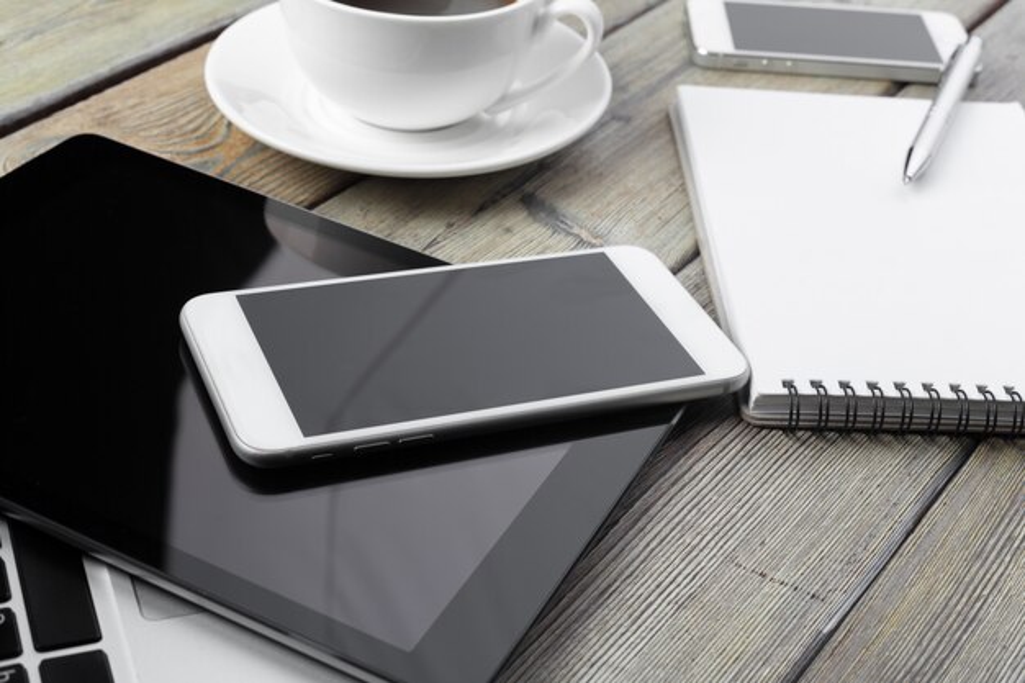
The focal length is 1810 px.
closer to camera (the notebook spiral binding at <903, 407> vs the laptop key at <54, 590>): the laptop key
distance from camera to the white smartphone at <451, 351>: 49 cm
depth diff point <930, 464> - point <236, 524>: 7 cm
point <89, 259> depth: 51 cm
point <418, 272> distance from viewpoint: 52 cm
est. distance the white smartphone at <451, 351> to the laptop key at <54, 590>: 12 cm
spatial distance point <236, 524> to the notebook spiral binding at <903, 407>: 19 cm
